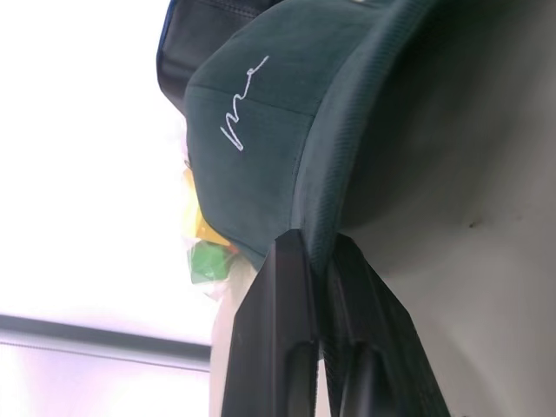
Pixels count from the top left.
the surface at [278, 263] depth	7.2 cm
the surface at [280, 21] depth (from camera)	17.5 cm
the surface at [348, 109] range from camera	7.3 cm
closest between the surface at [306, 298] and the surface at [39, 217]	The surface at [306, 298]
